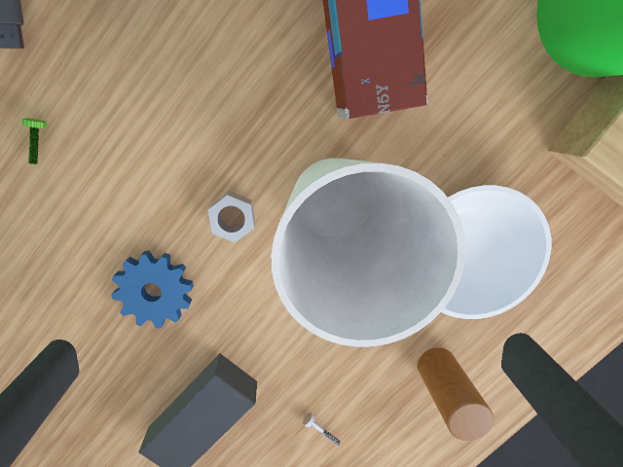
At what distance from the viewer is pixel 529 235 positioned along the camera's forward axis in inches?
10.85

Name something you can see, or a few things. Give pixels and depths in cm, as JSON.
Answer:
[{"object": "nut", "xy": [229, 230], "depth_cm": 26.8}, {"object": "bowl", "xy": [498, 250], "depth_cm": 28.9}, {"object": "cylinder", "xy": [455, 395], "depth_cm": 26.4}, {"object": "bolt", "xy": [34, 137], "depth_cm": 24.6}, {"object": "box", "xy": [376, 55], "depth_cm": 21.5}, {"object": "cup", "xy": [366, 252], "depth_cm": 24.9}]

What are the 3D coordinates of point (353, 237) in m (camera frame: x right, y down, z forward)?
(0.026, 0.003, 0.272)

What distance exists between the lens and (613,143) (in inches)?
9.59

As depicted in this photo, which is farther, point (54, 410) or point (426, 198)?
point (54, 410)

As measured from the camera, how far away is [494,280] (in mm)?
289

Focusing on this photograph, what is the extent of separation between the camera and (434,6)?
25.0cm

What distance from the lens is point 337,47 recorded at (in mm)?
219

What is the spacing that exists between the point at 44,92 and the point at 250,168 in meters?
0.126

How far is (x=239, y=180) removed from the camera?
26.9 centimetres

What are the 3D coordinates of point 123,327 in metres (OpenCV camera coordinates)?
(-0.127, 0.063, 0.291)

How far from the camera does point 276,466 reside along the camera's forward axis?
33.2 centimetres

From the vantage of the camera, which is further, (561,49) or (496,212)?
(496,212)

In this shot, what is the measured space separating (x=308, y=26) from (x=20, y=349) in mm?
280

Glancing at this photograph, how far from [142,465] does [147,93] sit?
26.7 centimetres

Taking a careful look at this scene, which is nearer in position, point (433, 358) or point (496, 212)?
point (496, 212)

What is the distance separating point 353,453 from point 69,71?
320 mm

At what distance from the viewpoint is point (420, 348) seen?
12.25 inches
